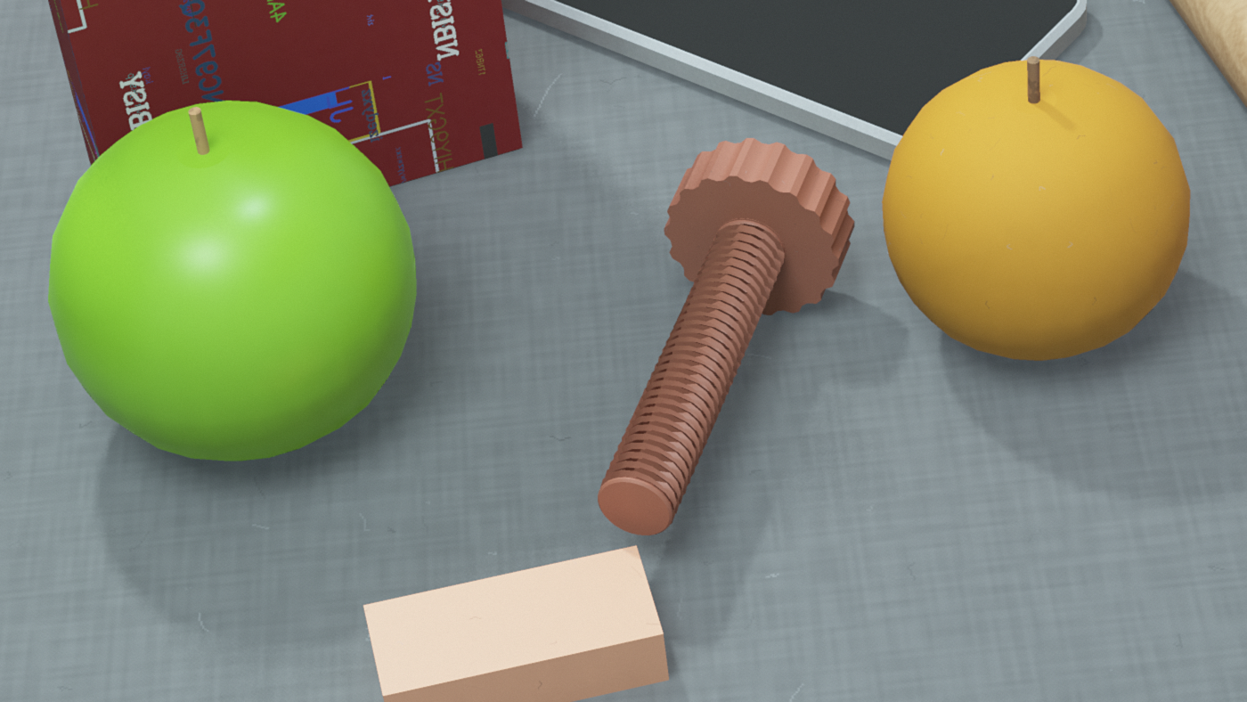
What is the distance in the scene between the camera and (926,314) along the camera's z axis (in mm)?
701

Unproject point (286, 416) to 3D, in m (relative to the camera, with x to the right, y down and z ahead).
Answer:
(-0.067, 0.013, 0.680)

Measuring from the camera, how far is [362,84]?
753mm

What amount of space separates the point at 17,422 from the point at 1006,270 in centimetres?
21.4

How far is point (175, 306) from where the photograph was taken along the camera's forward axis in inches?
26.20

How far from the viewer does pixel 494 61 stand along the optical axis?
0.761m

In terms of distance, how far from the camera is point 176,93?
73.8 centimetres

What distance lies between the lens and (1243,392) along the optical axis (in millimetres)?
700

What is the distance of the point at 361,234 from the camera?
67.9 cm

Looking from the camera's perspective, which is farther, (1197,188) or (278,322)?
(1197,188)

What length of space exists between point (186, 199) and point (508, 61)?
115 mm

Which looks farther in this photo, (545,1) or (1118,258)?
(545,1)

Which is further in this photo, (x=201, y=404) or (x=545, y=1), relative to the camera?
(x=545, y=1)

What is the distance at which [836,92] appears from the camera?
771 millimetres

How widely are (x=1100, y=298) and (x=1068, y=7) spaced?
0.127 meters

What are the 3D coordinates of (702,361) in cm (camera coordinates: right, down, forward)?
(1.6, 0.2, 68.4)

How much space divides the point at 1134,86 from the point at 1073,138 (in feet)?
0.344
